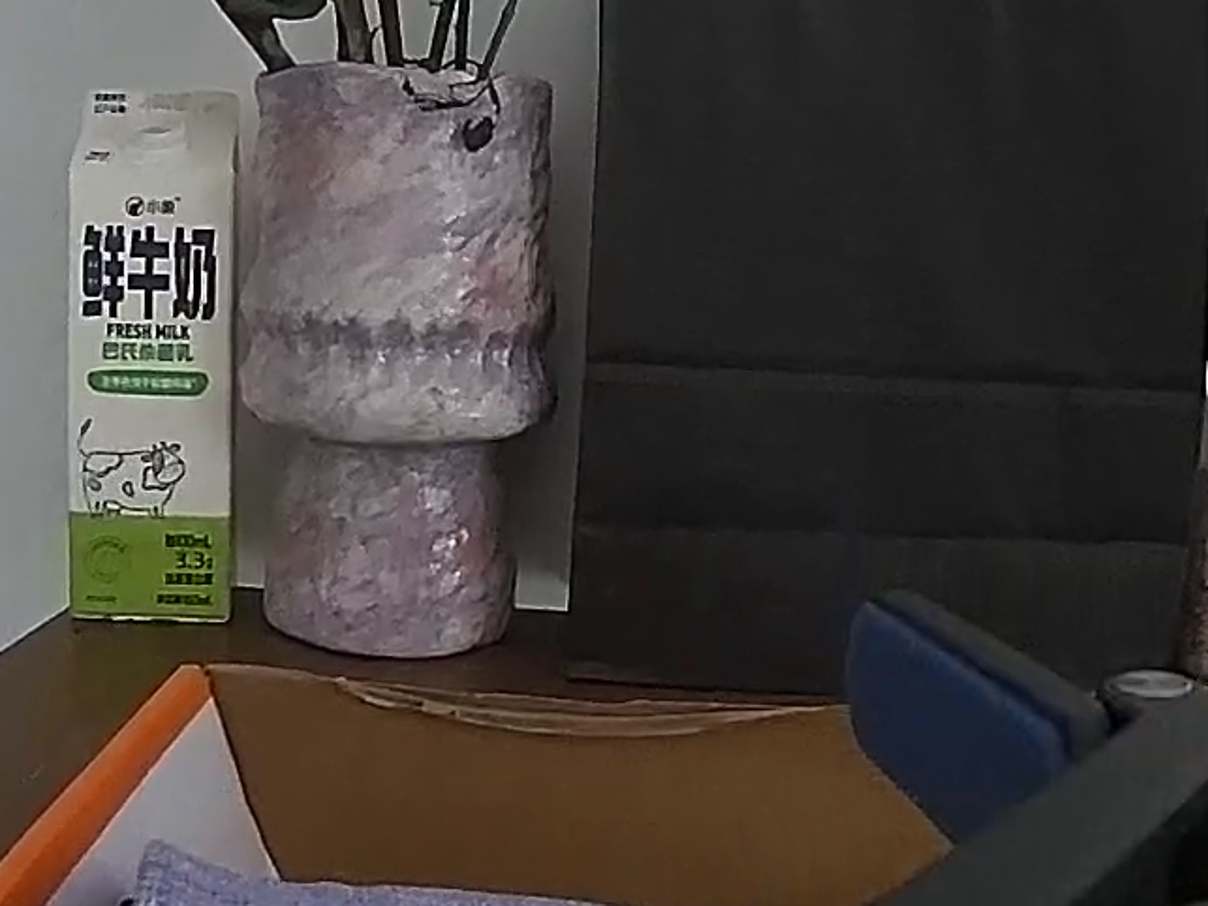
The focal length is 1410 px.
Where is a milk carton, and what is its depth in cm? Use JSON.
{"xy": [153, 352], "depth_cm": 59.1}
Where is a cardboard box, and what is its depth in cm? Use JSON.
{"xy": [525, 750], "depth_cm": 32.8}
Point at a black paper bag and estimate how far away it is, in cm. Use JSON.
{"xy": [895, 275], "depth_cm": 51.8}
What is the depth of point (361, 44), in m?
0.56
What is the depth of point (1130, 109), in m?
0.49
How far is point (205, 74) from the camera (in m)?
0.68
